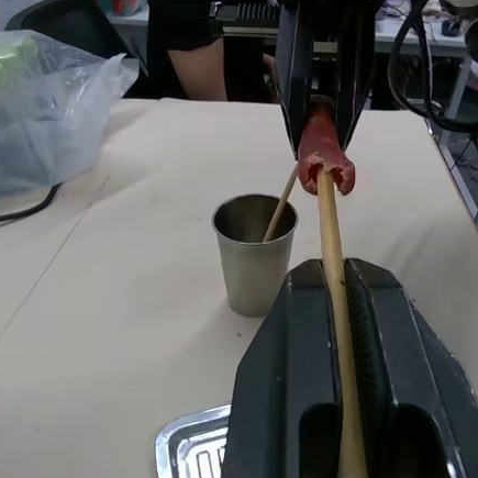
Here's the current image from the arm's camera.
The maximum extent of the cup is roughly 94 millimetres.
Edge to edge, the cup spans 48 millimetres.
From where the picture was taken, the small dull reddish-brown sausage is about 134 millimetres away.
